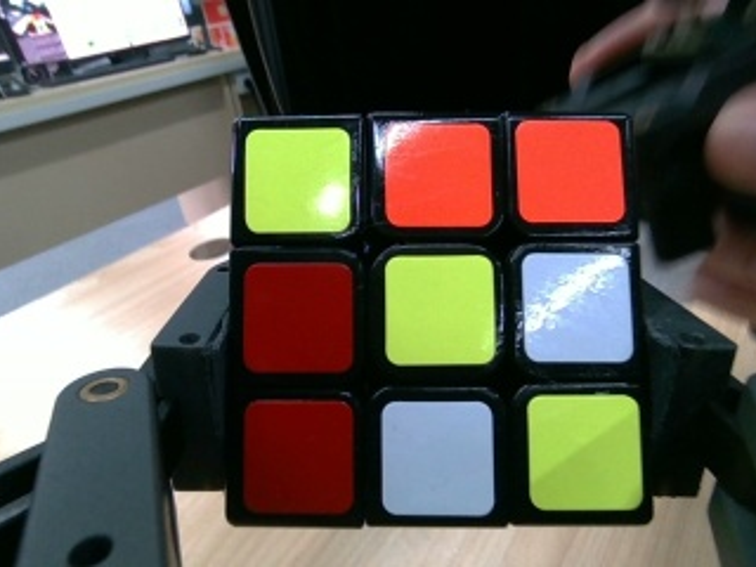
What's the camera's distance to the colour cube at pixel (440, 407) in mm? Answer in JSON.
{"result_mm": 74}
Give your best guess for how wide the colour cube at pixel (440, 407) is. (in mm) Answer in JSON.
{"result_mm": 60}
